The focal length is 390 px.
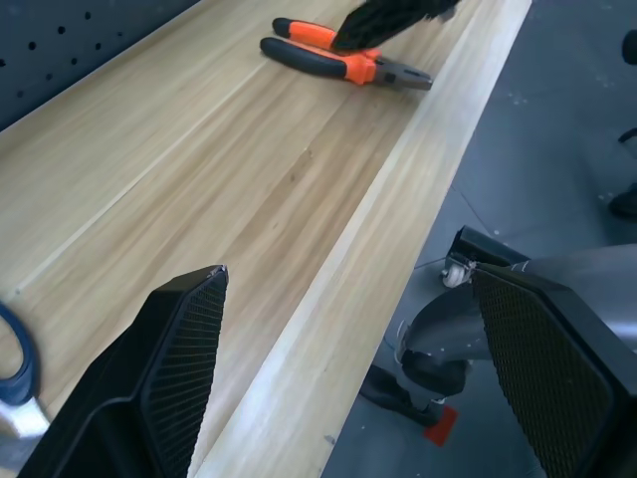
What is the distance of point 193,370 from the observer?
0.076m

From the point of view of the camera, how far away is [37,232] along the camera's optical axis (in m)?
0.227

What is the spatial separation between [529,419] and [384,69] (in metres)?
0.311

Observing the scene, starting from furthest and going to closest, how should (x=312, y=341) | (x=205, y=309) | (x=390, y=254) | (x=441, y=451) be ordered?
(x=441, y=451), (x=390, y=254), (x=312, y=341), (x=205, y=309)

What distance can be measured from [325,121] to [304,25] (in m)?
0.115

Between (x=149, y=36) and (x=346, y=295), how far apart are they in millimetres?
285

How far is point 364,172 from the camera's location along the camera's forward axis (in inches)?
10.96

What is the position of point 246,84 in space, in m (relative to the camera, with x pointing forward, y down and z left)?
(0.317, -0.126, 0.057)

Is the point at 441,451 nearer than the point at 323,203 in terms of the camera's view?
No

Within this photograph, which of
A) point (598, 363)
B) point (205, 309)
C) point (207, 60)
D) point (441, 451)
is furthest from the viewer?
point (441, 451)

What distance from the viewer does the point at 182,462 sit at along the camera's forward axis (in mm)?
69

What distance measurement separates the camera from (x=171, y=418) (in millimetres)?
66

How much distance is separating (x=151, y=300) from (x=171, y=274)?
0.505 ft

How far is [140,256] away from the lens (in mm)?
226

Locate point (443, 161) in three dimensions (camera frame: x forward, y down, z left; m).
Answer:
(0.294, -0.058, -0.094)

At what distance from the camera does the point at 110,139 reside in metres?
0.270

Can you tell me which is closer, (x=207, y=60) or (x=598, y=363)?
(x=598, y=363)

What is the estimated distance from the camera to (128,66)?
0.313 m

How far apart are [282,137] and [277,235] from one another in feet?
0.277

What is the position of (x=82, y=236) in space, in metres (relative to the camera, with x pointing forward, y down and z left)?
(0.229, -0.002, 0.138)

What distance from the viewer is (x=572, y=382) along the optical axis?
6.5cm

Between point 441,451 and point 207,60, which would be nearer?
point 207,60

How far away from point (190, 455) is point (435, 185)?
24.8 centimetres
